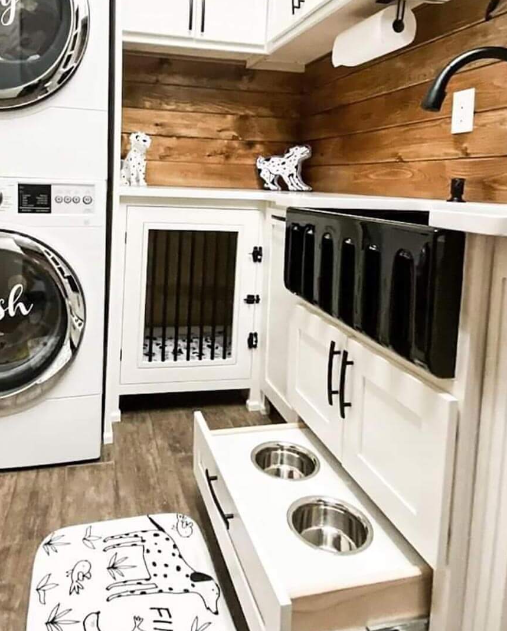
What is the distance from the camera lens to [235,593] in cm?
134

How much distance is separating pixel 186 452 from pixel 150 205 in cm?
89

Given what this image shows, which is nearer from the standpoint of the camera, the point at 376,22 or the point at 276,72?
the point at 376,22

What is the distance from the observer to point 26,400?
1678 millimetres

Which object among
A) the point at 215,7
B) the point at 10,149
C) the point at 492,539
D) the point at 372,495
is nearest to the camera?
the point at 492,539

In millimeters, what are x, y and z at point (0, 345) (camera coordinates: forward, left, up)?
(1633, 803, -95)

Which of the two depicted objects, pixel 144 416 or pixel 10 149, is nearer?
pixel 10 149

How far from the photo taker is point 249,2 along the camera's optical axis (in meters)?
2.12

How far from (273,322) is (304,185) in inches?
31.3

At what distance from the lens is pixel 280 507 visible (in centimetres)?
128

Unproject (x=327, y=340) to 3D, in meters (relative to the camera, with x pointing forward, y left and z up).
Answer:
(1.48, -0.19, -0.06)

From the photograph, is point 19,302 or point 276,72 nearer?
point 19,302

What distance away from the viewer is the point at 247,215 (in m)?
2.09

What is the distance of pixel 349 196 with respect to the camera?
2059 mm

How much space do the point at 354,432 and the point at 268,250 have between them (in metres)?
0.95

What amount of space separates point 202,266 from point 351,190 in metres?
0.70

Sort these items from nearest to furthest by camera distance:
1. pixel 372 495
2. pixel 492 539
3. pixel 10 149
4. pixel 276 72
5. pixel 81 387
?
pixel 492 539 < pixel 372 495 < pixel 10 149 < pixel 81 387 < pixel 276 72

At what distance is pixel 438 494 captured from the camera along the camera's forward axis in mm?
1043

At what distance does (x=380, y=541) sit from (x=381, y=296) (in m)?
0.49

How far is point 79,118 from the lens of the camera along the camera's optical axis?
1.54 metres

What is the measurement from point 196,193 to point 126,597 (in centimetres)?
128

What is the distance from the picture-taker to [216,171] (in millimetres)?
2502

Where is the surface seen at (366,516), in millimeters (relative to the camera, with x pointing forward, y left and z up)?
(1280, -234, -421)
